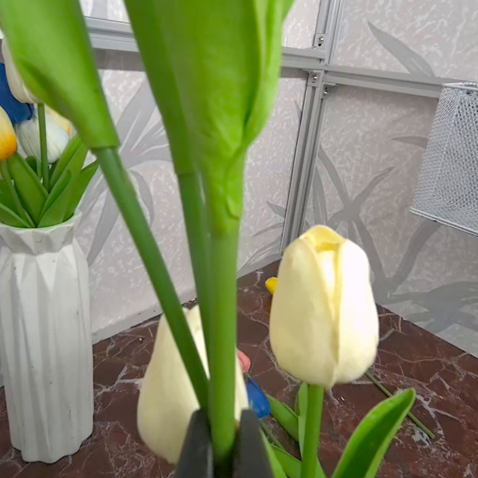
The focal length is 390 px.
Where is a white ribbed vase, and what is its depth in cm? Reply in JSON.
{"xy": [43, 265], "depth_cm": 32.3}
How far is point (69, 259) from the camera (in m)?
0.339
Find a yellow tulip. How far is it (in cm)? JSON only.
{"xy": [323, 327], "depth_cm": 11.2}
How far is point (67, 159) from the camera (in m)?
0.318
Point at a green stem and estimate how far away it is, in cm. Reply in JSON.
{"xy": [112, 169], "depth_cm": 7.2}
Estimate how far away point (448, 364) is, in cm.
59.0
